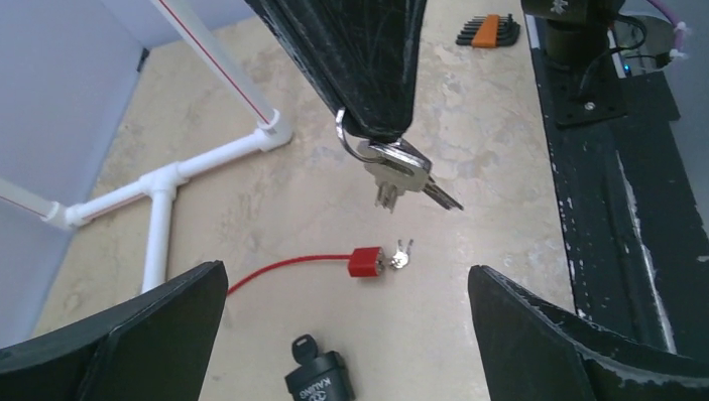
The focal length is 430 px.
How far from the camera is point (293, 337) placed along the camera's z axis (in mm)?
464

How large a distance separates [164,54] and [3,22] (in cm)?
25.4

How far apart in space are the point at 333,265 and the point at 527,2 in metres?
0.336

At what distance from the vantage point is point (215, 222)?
59.1 centimetres

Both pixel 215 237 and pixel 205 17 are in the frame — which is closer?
pixel 215 237

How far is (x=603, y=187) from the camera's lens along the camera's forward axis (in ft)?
1.351

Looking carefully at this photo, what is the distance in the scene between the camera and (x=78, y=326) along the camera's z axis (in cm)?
9.3

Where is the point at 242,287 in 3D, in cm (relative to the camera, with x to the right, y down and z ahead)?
(-13.3, 10.4, 52.1)

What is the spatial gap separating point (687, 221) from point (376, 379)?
31.4cm

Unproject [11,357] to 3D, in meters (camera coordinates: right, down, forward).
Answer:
(-0.057, 0.026, 0.073)

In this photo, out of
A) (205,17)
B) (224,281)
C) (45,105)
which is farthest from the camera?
(205,17)

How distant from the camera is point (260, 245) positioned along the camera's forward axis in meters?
0.541

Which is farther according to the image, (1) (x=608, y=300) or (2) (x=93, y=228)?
(2) (x=93, y=228)

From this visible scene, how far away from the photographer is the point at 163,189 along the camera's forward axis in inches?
24.50

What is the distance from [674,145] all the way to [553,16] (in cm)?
17.0

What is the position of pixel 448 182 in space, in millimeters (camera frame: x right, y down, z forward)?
(106, -20, 486)

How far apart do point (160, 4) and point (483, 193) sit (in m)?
0.373

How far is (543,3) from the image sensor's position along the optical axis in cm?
40.5

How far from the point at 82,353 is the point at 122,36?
96.7 cm

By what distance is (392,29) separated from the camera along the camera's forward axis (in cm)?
11.0

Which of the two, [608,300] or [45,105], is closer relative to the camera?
[608,300]

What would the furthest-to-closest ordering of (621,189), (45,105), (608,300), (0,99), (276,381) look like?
(45,105) > (0,99) > (276,381) > (621,189) > (608,300)

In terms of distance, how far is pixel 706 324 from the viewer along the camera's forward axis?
32.7cm
